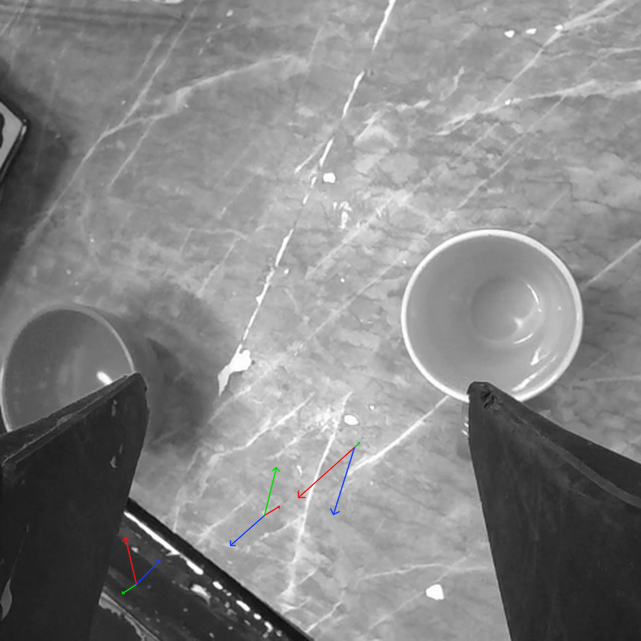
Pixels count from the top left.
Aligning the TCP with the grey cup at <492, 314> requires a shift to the right.
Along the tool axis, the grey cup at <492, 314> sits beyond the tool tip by 11 cm.
